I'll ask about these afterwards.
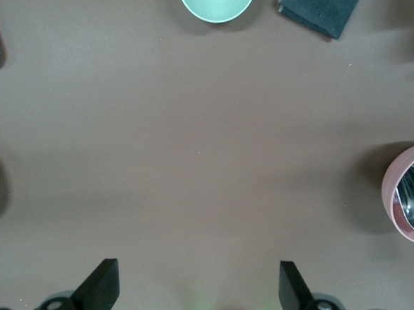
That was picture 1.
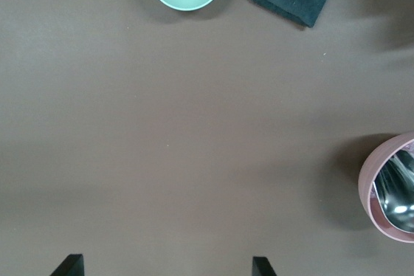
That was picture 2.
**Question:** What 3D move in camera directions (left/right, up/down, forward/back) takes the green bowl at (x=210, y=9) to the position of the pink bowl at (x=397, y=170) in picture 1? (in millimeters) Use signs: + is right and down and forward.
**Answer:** +320, +260, +26

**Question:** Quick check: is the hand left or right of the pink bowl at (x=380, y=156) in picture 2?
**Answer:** left

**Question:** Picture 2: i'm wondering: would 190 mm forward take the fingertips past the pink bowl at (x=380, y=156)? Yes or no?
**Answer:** No.

